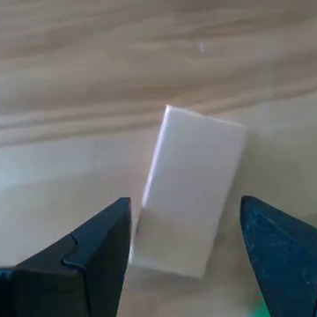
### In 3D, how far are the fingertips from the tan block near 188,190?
Around 0.6 centimetres.

